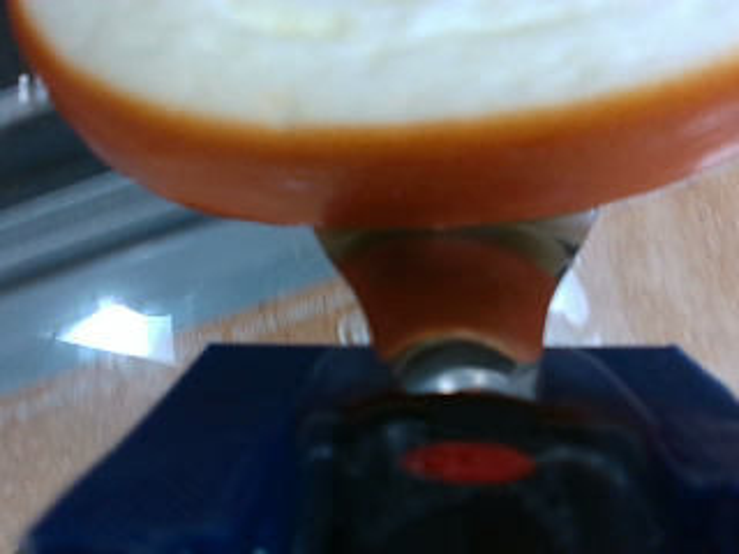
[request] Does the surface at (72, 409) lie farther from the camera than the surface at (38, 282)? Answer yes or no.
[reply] Yes.
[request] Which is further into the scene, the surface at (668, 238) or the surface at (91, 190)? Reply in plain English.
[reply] The farther one is the surface at (668, 238).
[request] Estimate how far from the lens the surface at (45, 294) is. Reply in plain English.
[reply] That's 178 mm.
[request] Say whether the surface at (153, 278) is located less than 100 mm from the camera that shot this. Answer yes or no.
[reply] No.
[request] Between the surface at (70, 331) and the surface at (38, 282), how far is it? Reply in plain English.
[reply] Straight line: 14 mm.
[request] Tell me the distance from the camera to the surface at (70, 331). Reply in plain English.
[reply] The surface at (70, 331) sits about 179 mm away.
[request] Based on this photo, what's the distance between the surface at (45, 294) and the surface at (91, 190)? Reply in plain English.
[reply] roughly 32 mm
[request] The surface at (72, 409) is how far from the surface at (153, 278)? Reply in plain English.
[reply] That's roughly 94 mm.
